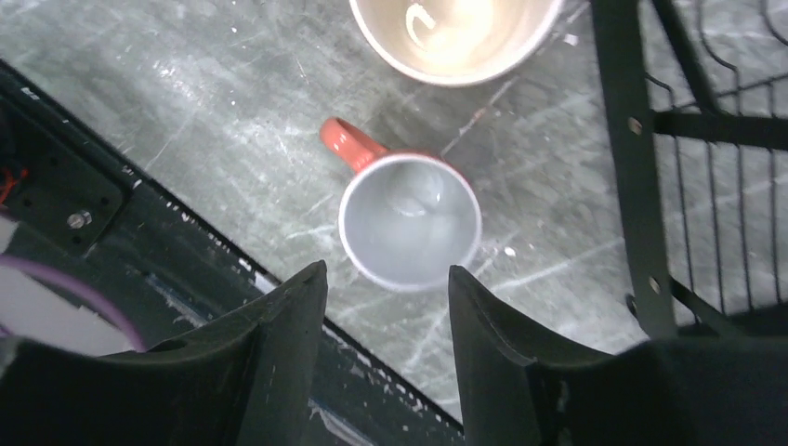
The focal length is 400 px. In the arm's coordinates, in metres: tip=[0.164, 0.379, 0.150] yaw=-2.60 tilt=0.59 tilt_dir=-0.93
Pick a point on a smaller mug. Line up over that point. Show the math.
Smaller mug: pixel (409, 206)
Where the gripper would land: (408, 192)
Error right in the image: about 0.001 m
Error up in the image: about -0.010 m
Image right, in the arm's axes = (cos(yaw), sin(yaw)) = (cos(-2.60), sin(-2.60)) = (-0.857, -0.516)
Image up, in the arm's axes = (-sin(yaw), cos(yaw)) = (0.516, -0.857)
Move = error right * image right + error up * image up = 0.001 * (-0.857, -0.516) + (-0.010) * (0.516, -0.857) = (-0.006, 0.008) m
New position = tip + move = (0.164, 0.379) + (-0.006, 0.008) = (0.158, 0.387) m
Length of the move = sqrt((-0.006)^2 + 0.008^2) = 0.010 m
Lined up before the move (within 0.02 m)? 0.010 < 0.02, so yes
